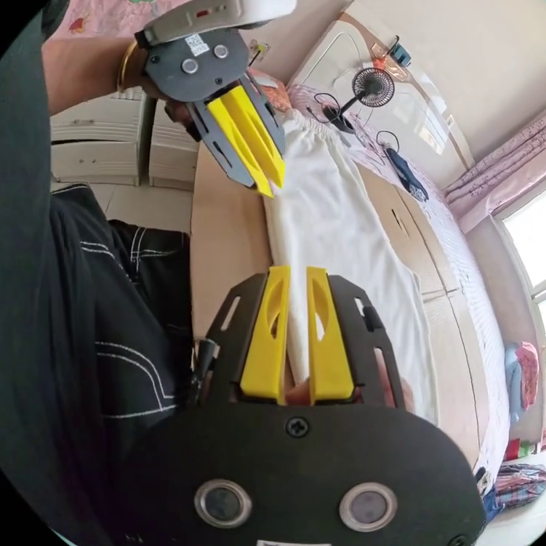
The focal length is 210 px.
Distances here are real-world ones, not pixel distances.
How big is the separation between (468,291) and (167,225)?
2.19m

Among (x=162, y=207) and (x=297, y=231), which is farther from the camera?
(x=162, y=207)

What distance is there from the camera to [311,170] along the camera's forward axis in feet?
1.57

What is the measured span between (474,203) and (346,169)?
313.2 cm

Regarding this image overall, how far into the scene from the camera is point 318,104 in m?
0.99

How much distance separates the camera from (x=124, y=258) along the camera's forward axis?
0.25 m

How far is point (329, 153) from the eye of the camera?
0.54 m

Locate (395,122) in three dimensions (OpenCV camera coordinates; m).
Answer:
(1.051, -1.354, 1.325)

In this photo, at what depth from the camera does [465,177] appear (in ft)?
6.52

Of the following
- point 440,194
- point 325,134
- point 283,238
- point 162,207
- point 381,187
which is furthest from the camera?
point 440,194

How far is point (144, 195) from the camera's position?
108.0cm

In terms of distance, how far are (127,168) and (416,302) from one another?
1517 millimetres

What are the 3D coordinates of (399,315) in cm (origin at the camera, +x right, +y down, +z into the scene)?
(31.0, 10.7, 44.0)

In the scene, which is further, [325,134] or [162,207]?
[162,207]

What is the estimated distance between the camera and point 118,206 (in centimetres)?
98.4

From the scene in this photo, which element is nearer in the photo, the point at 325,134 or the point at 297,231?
the point at 297,231

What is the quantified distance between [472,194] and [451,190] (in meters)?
0.36

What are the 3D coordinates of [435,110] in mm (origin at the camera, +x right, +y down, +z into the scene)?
(1532, -1625, 1216)

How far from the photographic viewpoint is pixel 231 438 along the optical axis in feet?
0.15

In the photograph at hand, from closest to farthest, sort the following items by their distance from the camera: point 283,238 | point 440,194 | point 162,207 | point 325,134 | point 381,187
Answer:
1. point 283,238
2. point 325,134
3. point 381,187
4. point 162,207
5. point 440,194

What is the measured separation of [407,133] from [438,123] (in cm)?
48.0

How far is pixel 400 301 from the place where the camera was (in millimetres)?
461

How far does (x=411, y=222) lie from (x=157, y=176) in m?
1.42
